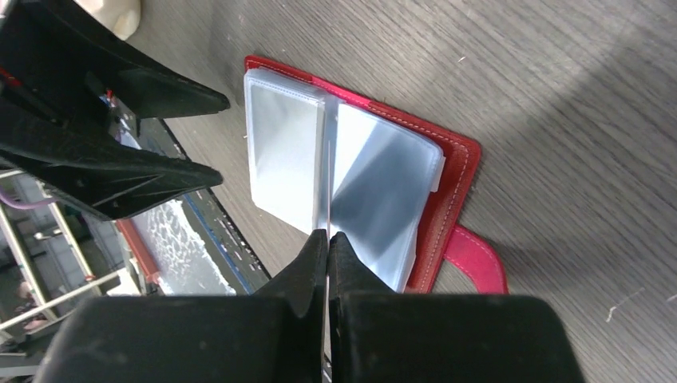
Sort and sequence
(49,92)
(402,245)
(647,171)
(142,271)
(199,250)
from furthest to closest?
(142,271) → (199,250) → (49,92) → (402,245) → (647,171)

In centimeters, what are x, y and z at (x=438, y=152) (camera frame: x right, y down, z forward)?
(4.3, -1.8, 14.3)

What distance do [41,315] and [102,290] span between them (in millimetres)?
495

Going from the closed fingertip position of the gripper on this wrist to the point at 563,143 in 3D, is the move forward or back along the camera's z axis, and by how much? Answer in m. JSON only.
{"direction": "back", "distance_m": 0.032}

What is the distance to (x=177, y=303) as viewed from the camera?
0.110 ft

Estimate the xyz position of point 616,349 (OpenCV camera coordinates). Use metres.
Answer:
(0.107, 0.059, 0.130)

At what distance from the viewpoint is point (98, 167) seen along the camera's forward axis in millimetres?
190

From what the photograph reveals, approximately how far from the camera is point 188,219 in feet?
1.476

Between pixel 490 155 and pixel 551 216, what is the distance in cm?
3.2

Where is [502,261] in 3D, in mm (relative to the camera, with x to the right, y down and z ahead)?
(74, 29, 151)

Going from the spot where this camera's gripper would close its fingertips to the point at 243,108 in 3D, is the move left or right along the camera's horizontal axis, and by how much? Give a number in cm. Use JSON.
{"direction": "left", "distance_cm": 6.5}

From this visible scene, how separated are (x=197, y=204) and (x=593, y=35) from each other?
15.82 inches

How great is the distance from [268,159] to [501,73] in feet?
0.468

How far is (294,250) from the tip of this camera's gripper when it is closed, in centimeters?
14.1

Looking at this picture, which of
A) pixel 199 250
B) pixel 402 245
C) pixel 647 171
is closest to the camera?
pixel 647 171

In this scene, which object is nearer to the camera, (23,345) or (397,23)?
(397,23)

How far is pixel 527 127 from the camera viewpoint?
12.3 cm

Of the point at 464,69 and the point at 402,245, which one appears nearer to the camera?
the point at 464,69

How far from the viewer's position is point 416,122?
15.4cm

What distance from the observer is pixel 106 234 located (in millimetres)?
3542

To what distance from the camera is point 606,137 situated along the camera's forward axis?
0.355ft

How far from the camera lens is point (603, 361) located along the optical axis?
0.443ft

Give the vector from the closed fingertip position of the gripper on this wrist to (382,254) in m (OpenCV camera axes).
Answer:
(0.029, 0.013, 0.037)

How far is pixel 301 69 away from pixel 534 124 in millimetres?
126

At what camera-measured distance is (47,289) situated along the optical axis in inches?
125.07

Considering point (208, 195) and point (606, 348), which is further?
point (208, 195)

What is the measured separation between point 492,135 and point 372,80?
62 mm
